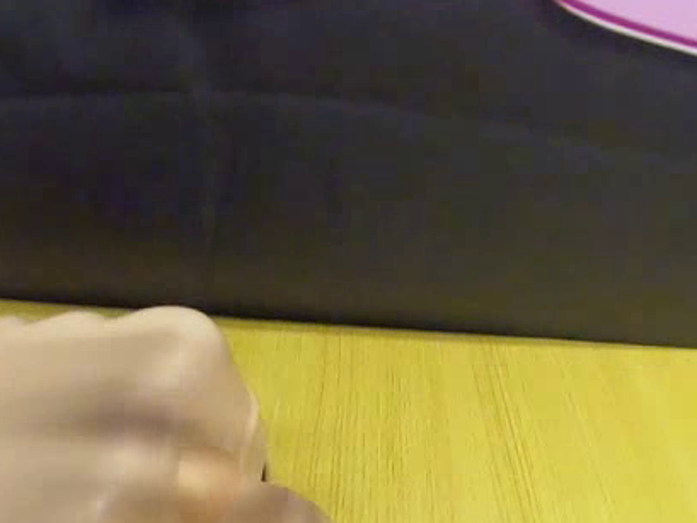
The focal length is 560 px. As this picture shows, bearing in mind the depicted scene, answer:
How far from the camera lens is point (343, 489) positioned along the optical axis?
34.7cm

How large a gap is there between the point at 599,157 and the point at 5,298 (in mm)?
520

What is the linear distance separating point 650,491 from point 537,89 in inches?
13.45

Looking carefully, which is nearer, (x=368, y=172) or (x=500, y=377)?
(x=368, y=172)

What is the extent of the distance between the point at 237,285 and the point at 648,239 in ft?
1.051

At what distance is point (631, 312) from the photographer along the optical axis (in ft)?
1.458

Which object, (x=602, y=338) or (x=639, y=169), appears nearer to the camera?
(x=639, y=169)

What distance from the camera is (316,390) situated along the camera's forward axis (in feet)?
1.406

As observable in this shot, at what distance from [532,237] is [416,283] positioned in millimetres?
99

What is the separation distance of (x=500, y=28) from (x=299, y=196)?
0.172 metres

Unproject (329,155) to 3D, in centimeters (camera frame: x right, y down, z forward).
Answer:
(-1.1, -7.3, 32.8)

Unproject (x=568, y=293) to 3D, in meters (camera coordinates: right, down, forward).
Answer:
(0.179, 0.026, 0.427)

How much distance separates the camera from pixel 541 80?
28.6 cm

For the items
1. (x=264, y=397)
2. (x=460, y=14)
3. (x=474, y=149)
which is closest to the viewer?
(x=460, y=14)

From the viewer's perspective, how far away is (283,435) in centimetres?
38.6

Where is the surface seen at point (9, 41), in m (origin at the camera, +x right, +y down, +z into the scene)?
(-0.188, -0.149, 0.245)

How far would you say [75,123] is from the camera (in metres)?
0.297

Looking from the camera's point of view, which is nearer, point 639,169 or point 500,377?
point 639,169

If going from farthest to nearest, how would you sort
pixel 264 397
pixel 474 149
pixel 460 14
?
pixel 264 397, pixel 474 149, pixel 460 14

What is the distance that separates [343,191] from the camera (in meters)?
0.349

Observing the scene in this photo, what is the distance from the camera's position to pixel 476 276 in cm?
41.4

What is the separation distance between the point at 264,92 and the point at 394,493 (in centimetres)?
30.2

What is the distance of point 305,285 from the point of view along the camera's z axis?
16.84 inches
